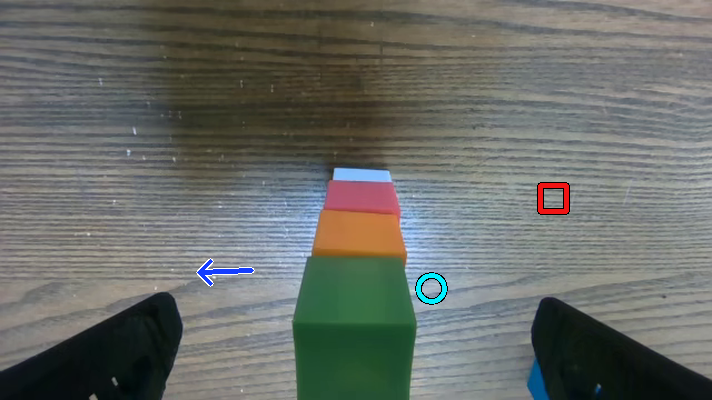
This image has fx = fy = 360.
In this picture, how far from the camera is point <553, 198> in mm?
~177 millimetres
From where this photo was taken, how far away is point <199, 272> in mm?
~190 millimetres
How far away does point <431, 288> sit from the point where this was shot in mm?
~195 millimetres
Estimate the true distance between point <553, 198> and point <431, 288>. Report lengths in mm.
~76 millimetres
